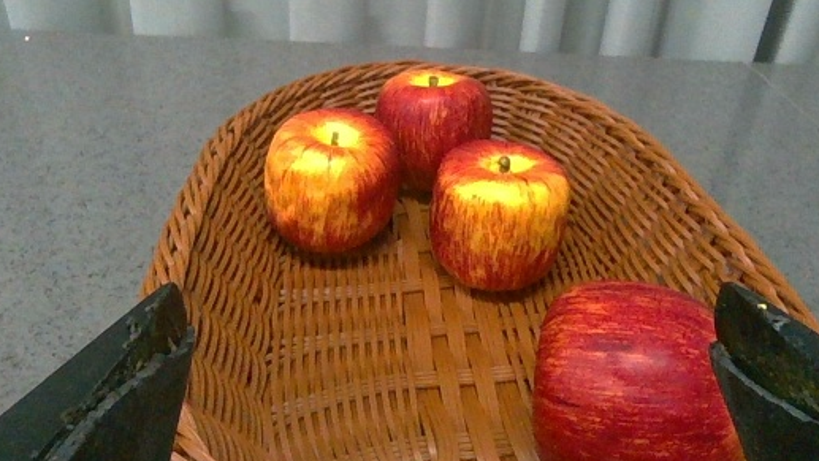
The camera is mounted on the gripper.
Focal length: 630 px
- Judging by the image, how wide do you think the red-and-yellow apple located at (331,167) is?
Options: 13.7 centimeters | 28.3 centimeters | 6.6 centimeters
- 6.6 centimeters
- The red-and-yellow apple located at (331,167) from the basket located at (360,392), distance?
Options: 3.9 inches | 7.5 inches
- 3.9 inches
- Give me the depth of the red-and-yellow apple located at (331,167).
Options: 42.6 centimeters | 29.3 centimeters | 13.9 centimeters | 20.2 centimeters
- 29.3 centimeters
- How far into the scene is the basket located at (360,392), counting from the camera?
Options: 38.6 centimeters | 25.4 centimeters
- 25.4 centimeters
